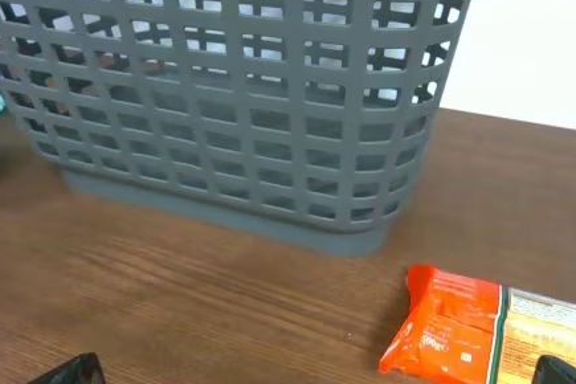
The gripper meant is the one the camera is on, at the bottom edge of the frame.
From the end effector fingertips to the orange pasta packet located at <477, 333> it is 7.5 inches.
